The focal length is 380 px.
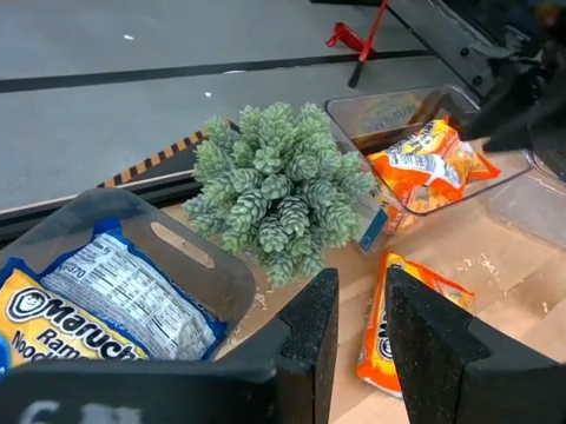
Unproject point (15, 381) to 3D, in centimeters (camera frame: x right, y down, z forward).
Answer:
(-2.5, 1.6, 3.9)

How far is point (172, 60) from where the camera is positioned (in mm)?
1907

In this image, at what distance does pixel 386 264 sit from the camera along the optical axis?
0.392 meters

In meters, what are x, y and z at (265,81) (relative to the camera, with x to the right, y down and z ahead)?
(-0.084, -0.675, 2.007)

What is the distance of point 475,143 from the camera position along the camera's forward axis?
0.450 m

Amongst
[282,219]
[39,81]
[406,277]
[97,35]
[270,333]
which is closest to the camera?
[270,333]

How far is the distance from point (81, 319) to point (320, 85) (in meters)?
2.055

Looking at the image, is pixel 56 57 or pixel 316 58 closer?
pixel 56 57

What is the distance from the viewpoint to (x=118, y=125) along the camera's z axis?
5.169ft

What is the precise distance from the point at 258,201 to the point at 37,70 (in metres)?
1.752

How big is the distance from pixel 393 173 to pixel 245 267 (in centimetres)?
16.2

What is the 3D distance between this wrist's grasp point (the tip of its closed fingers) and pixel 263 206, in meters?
0.179

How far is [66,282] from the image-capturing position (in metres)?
0.269

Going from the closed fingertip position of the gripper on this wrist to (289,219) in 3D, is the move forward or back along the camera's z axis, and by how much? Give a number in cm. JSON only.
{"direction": "forward", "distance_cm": 16.9}

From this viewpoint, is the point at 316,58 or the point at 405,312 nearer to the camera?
the point at 405,312

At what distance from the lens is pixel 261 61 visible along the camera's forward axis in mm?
2109

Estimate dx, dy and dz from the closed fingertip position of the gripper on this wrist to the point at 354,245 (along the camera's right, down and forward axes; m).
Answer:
(0.057, 0.017, 0.309)

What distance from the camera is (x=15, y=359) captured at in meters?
0.221

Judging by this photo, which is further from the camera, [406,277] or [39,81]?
[39,81]

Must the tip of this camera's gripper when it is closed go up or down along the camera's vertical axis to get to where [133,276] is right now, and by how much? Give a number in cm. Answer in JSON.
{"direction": "down", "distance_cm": 2.6}

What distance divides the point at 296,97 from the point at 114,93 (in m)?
0.841

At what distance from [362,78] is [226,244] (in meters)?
2.158

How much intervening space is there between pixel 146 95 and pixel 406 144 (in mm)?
1577

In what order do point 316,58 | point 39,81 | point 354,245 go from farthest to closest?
point 316,58 > point 39,81 > point 354,245

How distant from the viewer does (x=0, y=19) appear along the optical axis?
1.758 meters

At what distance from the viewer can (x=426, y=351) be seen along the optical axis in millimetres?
70

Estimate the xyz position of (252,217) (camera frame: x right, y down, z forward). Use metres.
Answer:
(-0.021, 0.004, 0.279)
